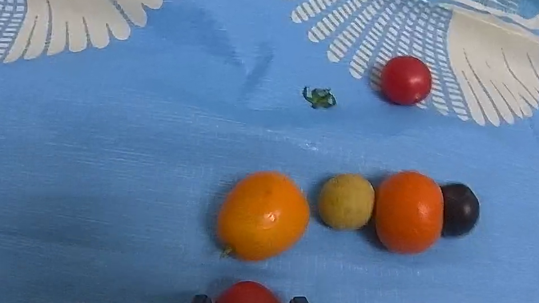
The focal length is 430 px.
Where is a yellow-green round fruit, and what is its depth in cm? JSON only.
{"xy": [345, 201], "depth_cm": 19.3}
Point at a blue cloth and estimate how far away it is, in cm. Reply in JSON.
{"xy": [35, 221], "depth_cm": 18.3}
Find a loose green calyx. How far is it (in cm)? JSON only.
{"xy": [319, 97], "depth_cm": 23.3}
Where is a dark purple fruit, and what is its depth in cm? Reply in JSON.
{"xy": [461, 210], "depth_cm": 19.4}
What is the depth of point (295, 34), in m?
0.246
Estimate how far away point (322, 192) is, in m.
0.200
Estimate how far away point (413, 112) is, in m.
0.240
